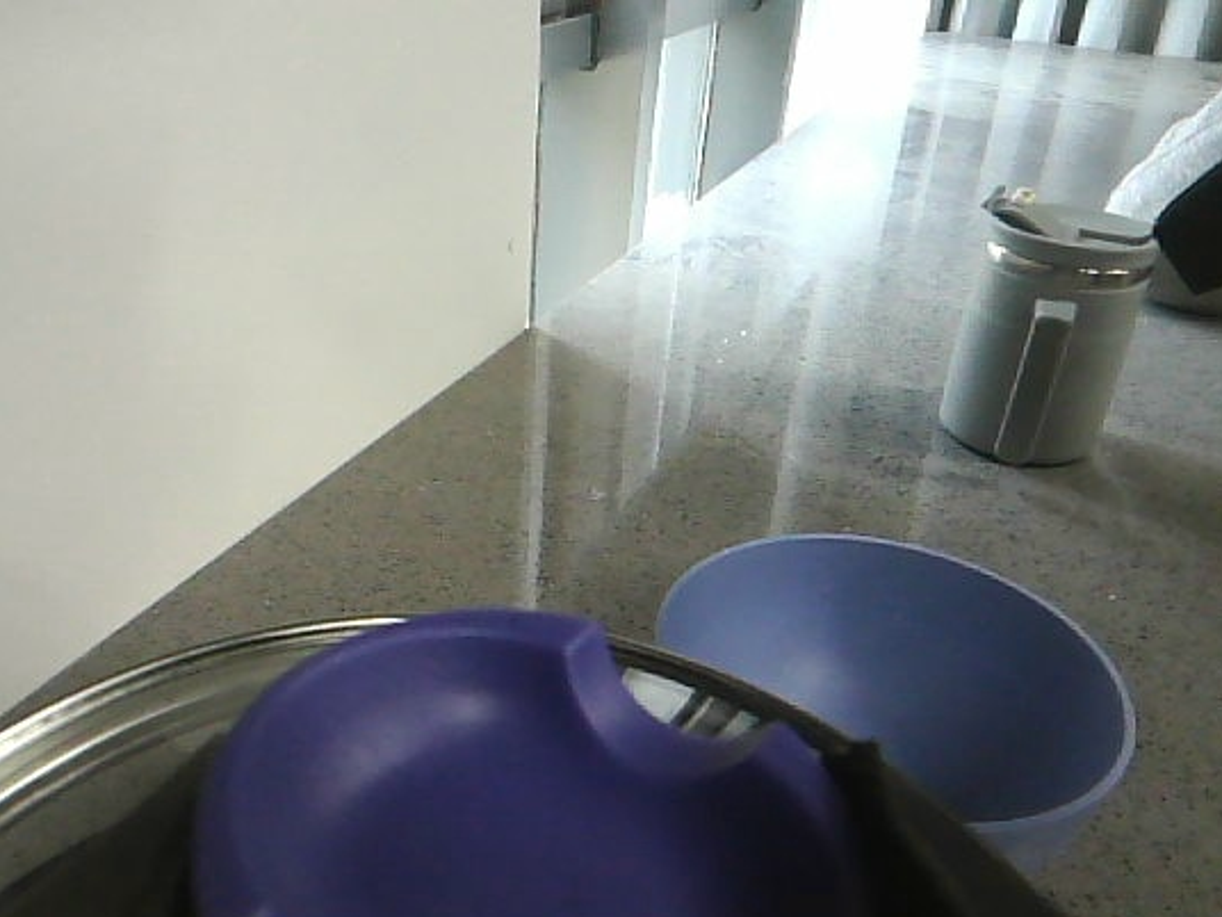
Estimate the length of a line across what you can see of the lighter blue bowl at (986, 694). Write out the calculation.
Real span ≈ 14.7 cm
Opposite edges: (734, 548), (1114, 784)
Span in the image = √((1114 − 734)² + (784 − 548)²) = 447 px
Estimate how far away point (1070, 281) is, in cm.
57.2
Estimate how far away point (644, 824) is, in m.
0.10
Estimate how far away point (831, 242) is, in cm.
96.7
